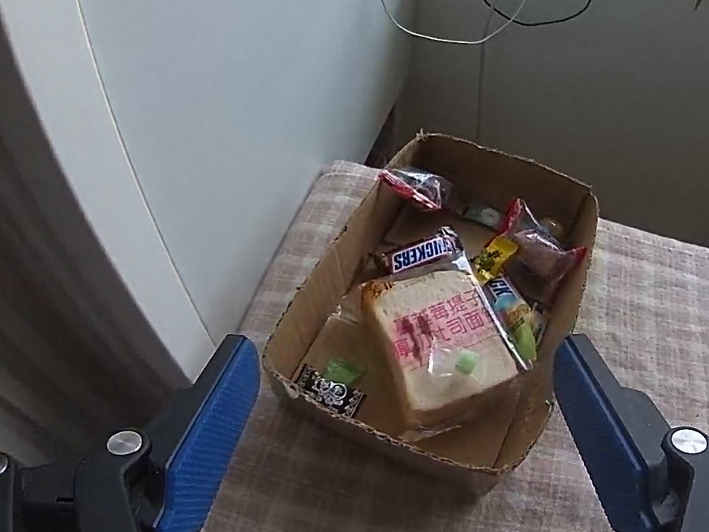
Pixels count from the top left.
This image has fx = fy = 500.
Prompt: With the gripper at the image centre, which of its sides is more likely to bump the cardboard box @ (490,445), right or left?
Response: right

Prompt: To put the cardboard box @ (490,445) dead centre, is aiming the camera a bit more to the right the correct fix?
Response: yes

